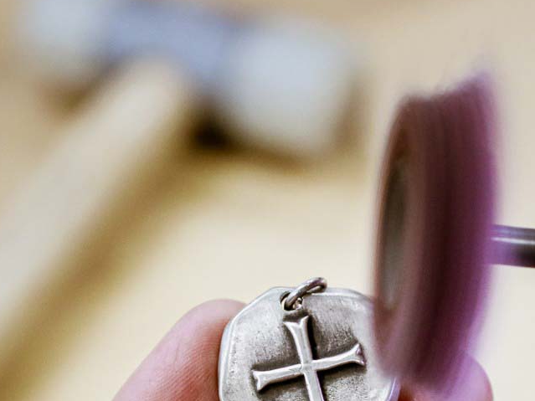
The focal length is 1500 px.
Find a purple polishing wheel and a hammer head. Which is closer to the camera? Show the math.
Purple polishing wheel: pixel (434, 232), depth: about 19.3 cm
Hammer head: pixel (208, 47), depth: about 31.5 cm
Compare the depths: 19.3 < 31.5
Closer: purple polishing wheel
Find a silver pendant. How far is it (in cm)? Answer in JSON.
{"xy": [306, 367], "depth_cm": 23.3}
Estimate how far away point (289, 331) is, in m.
0.237
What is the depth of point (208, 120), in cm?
32.2
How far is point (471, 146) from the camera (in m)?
0.197
